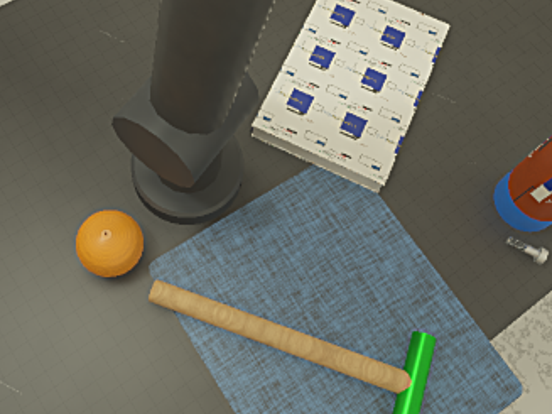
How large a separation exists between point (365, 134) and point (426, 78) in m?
0.115

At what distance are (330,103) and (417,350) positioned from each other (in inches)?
11.80

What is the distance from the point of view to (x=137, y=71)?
0.828 m

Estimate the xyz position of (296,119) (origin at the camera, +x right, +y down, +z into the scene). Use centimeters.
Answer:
(2.4, -10.5, 79.9)

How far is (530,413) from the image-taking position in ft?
5.490

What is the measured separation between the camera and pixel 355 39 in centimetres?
84.6

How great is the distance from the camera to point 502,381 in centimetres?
75.4

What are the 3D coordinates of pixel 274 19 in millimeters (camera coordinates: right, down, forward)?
(-2, -248, 876)

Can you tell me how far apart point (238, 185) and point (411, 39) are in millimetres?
301

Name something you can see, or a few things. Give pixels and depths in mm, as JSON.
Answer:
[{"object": "book", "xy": [351, 83], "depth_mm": 824}, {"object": "hammer", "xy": [319, 352], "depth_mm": 716}]

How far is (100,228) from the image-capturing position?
2.267 feet

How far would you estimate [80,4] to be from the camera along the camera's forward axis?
0.851 metres

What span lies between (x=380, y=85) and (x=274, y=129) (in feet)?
0.485

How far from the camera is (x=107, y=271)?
698mm

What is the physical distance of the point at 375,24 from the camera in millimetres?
857
